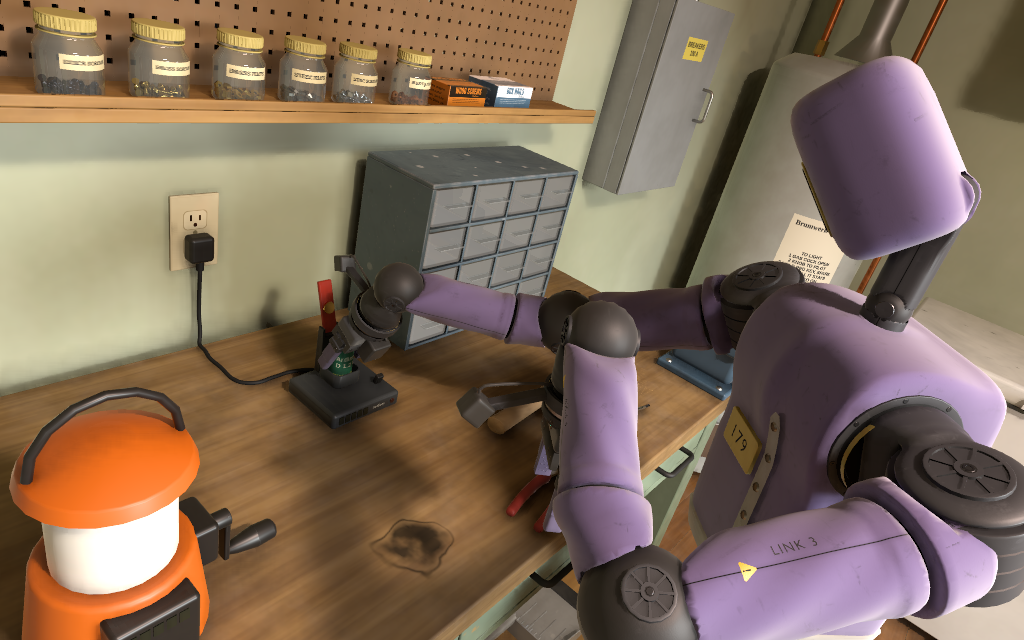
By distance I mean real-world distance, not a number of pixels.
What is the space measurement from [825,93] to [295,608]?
0.678 meters

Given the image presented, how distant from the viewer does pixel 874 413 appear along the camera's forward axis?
507 millimetres

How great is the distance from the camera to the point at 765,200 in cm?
201.0

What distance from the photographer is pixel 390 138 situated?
1139mm

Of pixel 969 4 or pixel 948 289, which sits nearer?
pixel 969 4

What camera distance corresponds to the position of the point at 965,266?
7.256ft

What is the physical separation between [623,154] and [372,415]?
3.174 feet

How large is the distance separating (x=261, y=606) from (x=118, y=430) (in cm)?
24.9

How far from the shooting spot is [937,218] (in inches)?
19.26

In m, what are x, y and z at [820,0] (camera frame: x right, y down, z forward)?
(1.093, -1.132, 2.305)

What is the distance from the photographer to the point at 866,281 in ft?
6.730

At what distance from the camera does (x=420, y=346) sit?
3.772ft

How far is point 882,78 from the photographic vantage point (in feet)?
1.617

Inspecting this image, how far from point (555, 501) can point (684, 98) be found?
144.1cm

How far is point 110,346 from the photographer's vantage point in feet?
3.034

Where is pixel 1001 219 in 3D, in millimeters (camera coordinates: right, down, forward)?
(1597, -328, 2122)

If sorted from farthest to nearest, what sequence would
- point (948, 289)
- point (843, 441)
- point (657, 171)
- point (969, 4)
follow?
point (948, 289) > point (969, 4) > point (657, 171) > point (843, 441)

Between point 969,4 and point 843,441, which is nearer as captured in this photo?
point 843,441

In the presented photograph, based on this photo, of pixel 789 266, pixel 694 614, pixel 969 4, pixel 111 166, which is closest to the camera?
pixel 694 614

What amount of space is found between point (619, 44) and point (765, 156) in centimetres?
71.5

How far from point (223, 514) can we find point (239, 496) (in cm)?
13.8

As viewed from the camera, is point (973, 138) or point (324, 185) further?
point (973, 138)

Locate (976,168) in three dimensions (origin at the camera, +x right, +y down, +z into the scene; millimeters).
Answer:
(1523, -497, 2133)
